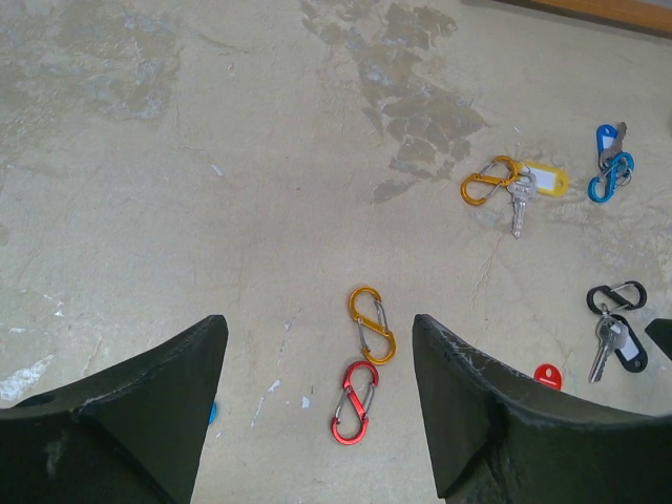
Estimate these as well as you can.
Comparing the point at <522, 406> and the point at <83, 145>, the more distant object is the point at <83, 145>.
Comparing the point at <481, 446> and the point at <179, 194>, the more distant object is the point at <179, 194>.
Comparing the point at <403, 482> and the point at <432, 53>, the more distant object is the point at <432, 53>.
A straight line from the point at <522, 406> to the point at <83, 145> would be 273mm long.
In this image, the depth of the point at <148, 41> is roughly 265mm.
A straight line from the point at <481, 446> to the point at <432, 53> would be 313mm long.
